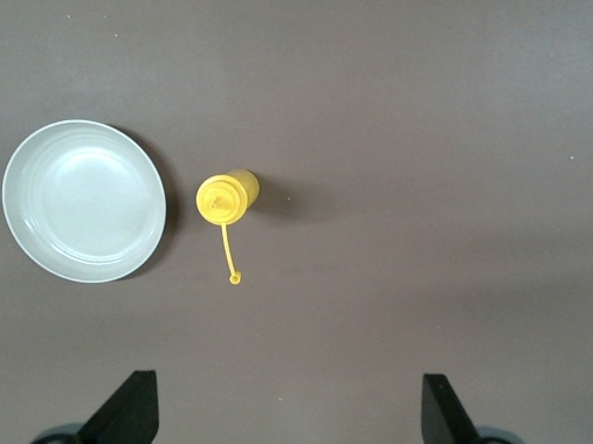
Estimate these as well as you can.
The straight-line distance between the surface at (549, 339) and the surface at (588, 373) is 3.0 inches.
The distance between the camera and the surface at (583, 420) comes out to 23.3 inches.
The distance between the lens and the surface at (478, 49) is 20.4 inches.
